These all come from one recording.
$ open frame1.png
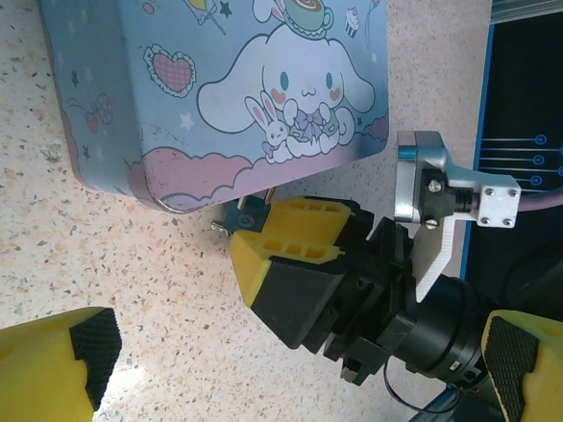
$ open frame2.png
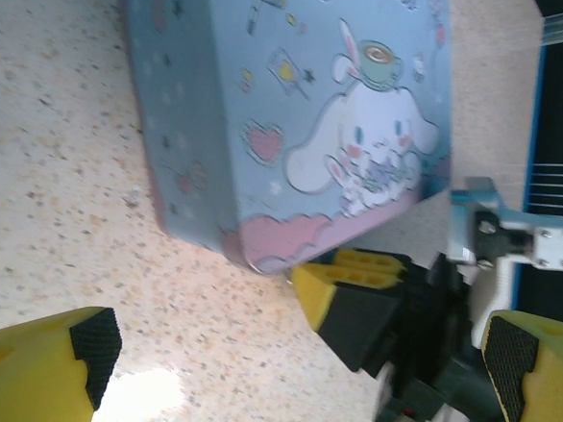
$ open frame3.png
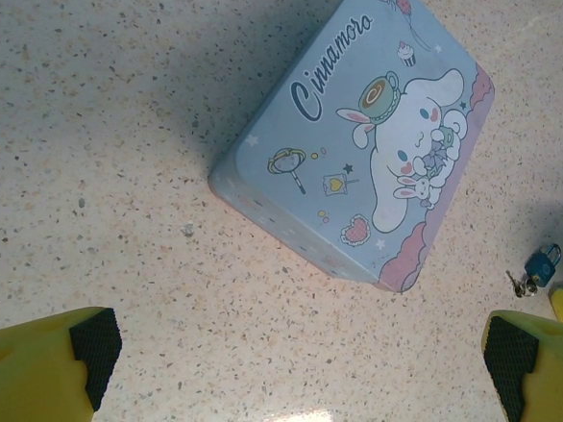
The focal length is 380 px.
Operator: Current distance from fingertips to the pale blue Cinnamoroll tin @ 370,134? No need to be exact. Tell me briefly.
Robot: Looks like 148 mm.
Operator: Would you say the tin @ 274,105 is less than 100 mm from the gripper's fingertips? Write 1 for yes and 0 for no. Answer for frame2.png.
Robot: 1
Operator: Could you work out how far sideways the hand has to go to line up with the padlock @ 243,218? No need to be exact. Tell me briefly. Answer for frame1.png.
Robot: For the padlock @ 243,218: 34 mm to the left.
